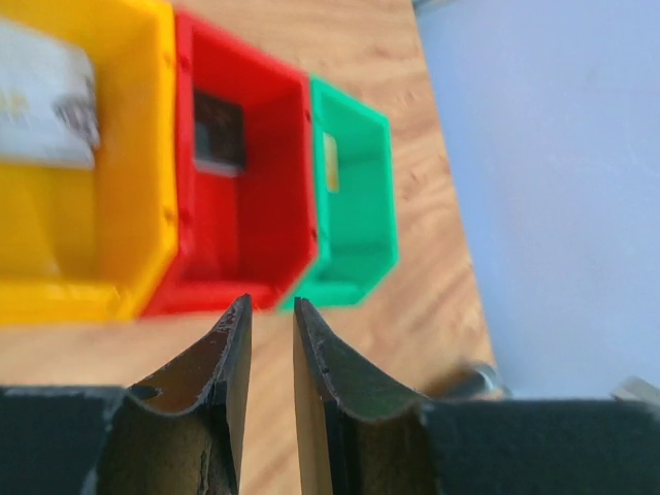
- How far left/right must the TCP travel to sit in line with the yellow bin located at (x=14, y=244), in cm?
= left 14.4
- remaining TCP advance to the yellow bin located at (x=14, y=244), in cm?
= 7.7
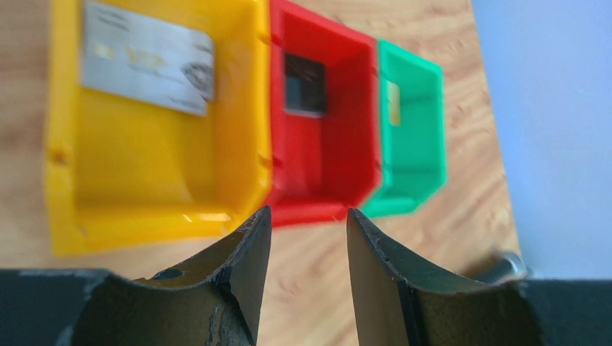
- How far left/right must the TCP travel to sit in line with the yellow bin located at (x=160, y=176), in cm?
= left 11.8
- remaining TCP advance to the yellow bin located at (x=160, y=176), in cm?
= 7.3
